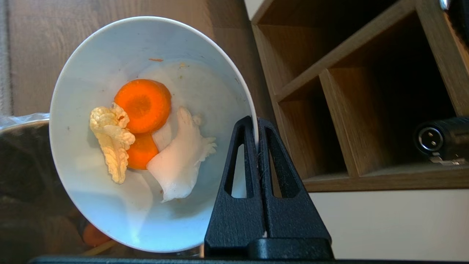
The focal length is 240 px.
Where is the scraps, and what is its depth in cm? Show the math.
Pixel: (146, 135)
Opposite edges: (109, 108), (196, 180)
Size in pixels = sqrt((196 - 109)**2 + (180 - 108)**2) = 113 px
True size ~ 7.6 cm
Depth = focal length * true size / size in pixels = 240 * 7.6 / 113 = 16.1 cm
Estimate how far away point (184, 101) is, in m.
0.162
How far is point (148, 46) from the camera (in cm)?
13.6
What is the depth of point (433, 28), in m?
0.231
